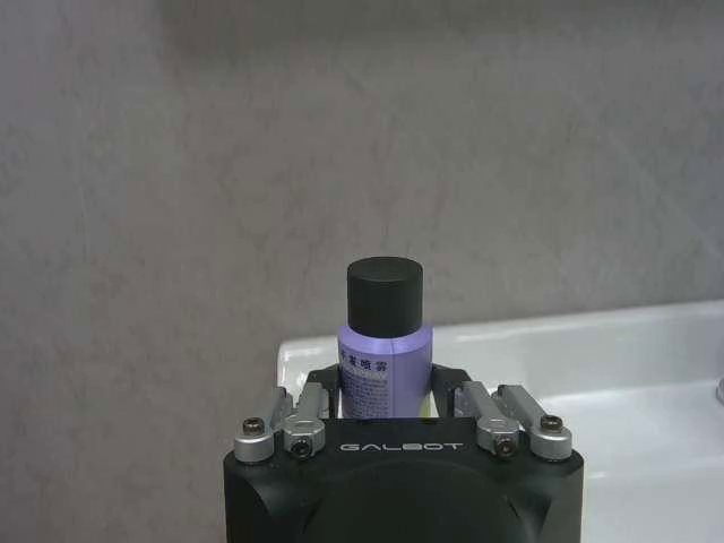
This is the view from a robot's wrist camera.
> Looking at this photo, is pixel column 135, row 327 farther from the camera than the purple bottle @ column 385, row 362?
Yep.
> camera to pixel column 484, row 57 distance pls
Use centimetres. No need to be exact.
Looks like 34cm.
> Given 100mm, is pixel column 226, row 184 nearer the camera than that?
Nope.
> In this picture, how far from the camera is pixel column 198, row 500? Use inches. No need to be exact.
Looks like 18in.
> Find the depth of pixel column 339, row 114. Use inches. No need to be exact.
14in.
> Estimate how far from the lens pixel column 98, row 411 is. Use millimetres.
Maybe 423mm.
